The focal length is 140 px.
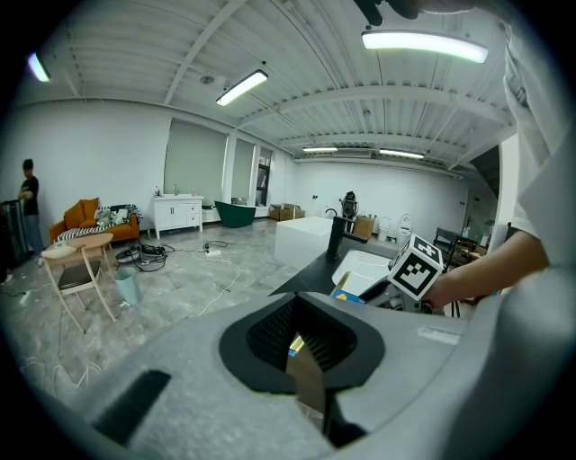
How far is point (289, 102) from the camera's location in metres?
2.083

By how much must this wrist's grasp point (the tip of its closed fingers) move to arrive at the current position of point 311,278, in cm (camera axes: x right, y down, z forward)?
(5.8, 11.4, 31.2)

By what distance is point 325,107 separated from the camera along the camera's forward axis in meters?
2.164

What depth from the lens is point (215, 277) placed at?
1.411m

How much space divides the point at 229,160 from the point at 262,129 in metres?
1.339

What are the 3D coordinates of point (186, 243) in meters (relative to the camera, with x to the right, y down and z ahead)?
(-1.876, 0.277, 2.073)

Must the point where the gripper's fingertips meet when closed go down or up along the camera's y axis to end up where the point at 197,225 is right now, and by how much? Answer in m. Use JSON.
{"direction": "up", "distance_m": 0.110}

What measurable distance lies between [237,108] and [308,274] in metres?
3.689

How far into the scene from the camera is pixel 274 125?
10.392 feet

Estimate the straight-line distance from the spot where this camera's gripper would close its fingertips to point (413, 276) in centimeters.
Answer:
18.6

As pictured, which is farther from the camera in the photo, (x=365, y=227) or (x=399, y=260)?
(x=365, y=227)

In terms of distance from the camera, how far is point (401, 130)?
85.96 inches

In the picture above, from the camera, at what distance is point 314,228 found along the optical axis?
192.9cm

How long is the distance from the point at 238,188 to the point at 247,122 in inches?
73.87

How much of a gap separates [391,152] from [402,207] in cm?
197.7

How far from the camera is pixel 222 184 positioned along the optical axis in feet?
11.410

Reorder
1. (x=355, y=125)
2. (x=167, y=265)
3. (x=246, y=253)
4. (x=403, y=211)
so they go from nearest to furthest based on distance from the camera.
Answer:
(x=167, y=265)
(x=246, y=253)
(x=355, y=125)
(x=403, y=211)

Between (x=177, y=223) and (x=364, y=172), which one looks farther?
(x=364, y=172)

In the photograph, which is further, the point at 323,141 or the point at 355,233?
the point at 355,233

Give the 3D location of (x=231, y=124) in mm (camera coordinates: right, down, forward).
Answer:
(-1526, -2644, 2806)

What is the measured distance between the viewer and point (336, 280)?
450 millimetres

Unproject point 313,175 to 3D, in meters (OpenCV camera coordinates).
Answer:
(0.891, -2.109, 5.247)

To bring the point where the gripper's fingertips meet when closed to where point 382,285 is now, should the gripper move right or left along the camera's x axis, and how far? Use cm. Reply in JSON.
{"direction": "right", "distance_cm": 18.7}

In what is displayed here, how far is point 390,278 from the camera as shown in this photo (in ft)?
0.607

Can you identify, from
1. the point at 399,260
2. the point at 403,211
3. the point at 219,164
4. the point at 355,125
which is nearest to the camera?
the point at 399,260

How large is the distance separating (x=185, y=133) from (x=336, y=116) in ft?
11.254

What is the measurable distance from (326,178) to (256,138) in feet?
9.420
